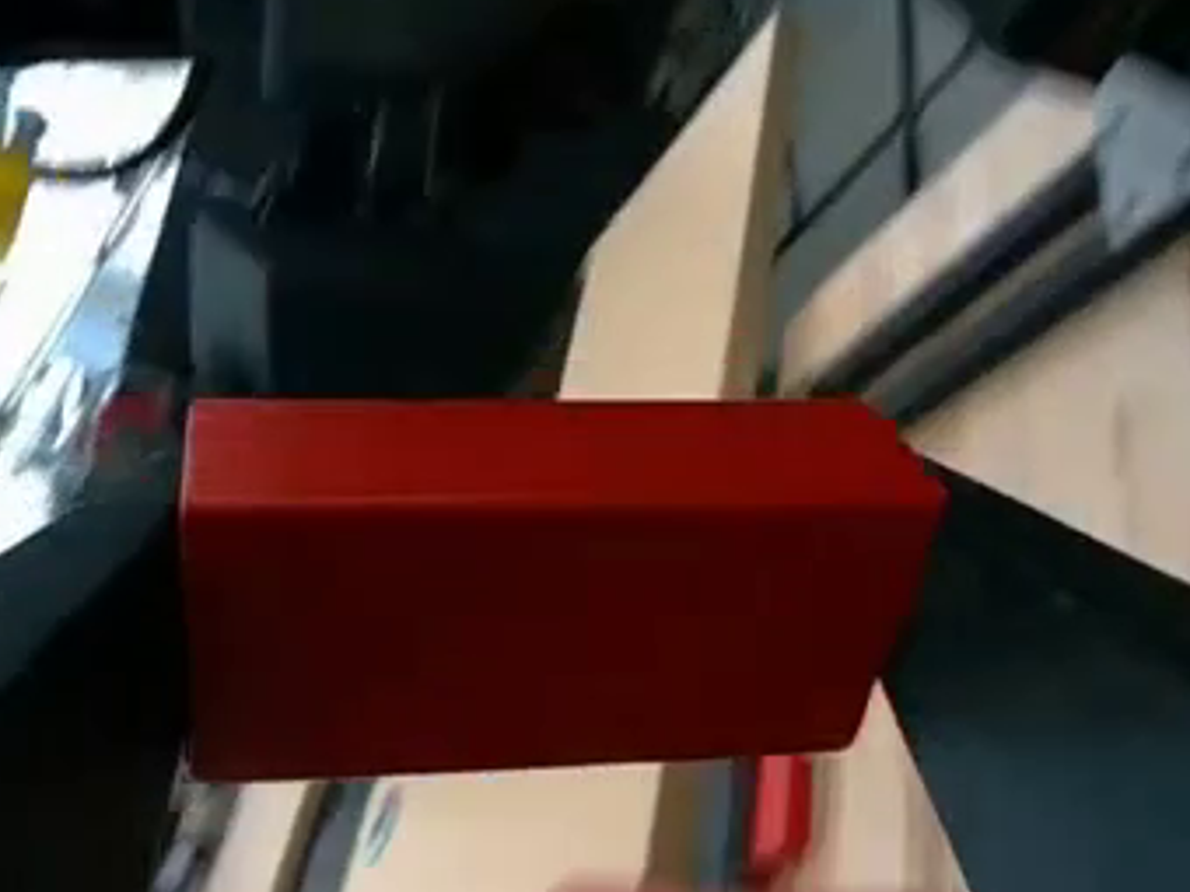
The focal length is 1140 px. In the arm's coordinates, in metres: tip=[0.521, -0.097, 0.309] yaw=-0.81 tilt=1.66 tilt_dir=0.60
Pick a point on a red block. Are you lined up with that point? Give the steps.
Red block: pixel (551, 582)
Going straight down, the gripper lands: right of the picture
Offset right in the picture: about 0.001 m
Offset up in the picture: about -0.022 m
Picture right, in the arm's axes = (cos(yaw), sin(yaw)) = (cos(-0.81), sin(-0.81)) = (0.689, -0.724)
Picture up, in the arm's axes = (-sin(yaw), cos(yaw)) = (0.724, 0.689)
Move = offset right * picture right + offset up * picture up = 0.001 * (0.689, -0.724) + (-0.022) * (0.724, 0.689) = (-0.015, -0.016) m
Goal = tip + move = (0.521, -0.097) + (-0.015, -0.016) = (0.506, -0.113) m
Distance to move = sqrt((-0.015)^2 + (-0.016)^2) = 0.022 m
Lined up (within 0.02 m)? 0.022 >= 0.02, so no
